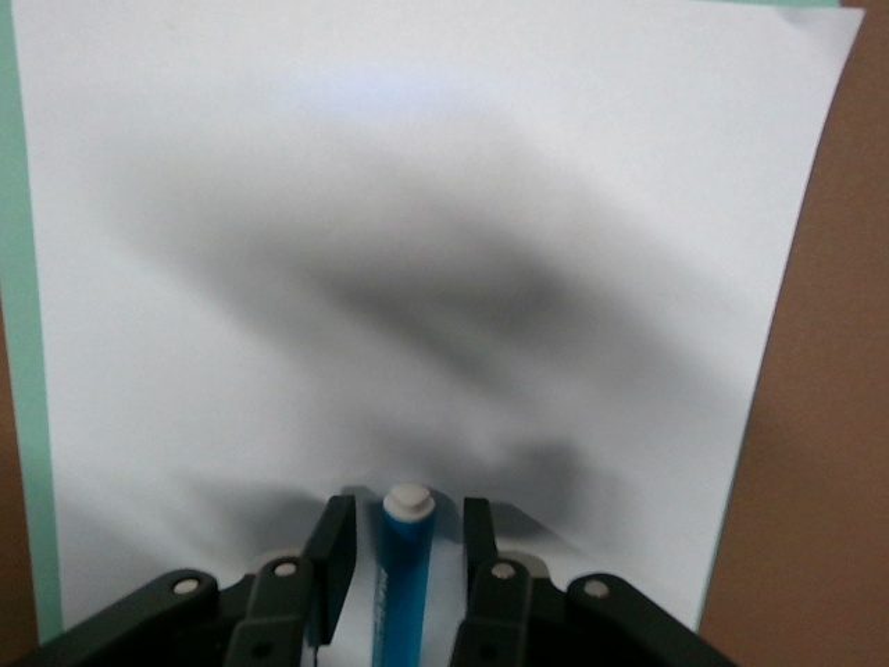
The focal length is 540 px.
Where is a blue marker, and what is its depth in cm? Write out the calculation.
Pixel: (409, 506)
Edge pixels: (378, 573), (426, 578)
Size in the image = √((426 - 378)² + (578 - 573)²) = 48 px
Actual size ≈ 1.5 cm
Distance from the camera = focal length · actual size / size in the image = 540 · 1.5 / 48 = 16.9 cm
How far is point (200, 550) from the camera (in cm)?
17.4
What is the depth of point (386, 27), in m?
0.136
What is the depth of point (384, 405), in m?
0.159
